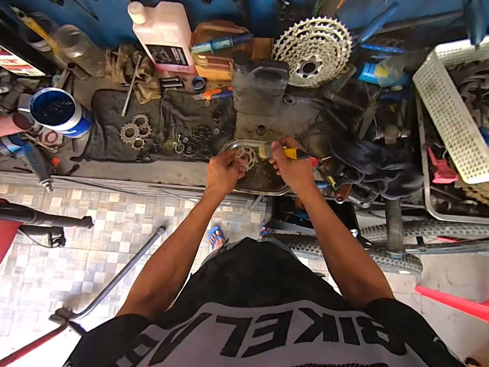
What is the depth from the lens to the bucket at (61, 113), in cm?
55.9
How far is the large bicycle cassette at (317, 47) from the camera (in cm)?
51.6
